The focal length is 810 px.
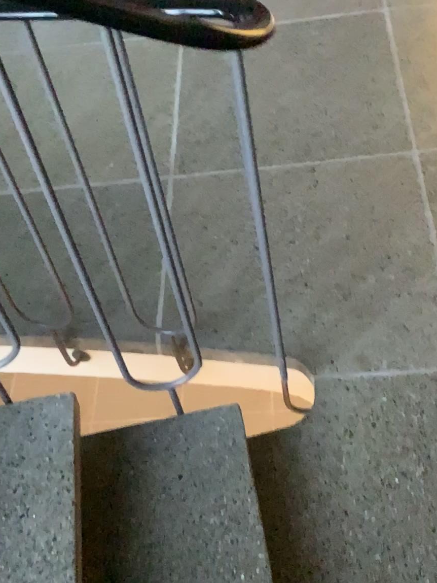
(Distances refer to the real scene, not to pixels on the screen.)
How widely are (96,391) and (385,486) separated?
2.49 feet

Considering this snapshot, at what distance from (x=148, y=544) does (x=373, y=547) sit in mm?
418

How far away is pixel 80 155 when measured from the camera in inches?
91.2

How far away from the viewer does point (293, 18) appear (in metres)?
2.68

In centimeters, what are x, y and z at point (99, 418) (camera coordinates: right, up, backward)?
(-28, -30, -196)

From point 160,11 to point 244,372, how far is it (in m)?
1.05

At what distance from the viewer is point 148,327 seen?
198 centimetres

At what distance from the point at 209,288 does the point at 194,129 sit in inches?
22.4

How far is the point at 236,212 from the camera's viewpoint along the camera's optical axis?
2.15 metres

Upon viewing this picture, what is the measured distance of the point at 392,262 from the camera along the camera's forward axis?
1.96 metres

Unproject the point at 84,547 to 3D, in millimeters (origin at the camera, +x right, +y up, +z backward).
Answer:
(-240, -457, -1481)

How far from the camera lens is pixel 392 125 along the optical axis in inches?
89.5

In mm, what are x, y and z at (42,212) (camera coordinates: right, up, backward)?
(-465, 208, -2133)

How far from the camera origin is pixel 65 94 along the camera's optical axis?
8.21 ft

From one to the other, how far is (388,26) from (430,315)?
1.17m

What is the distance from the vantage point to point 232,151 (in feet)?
7.44

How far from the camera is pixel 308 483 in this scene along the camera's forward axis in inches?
64.3
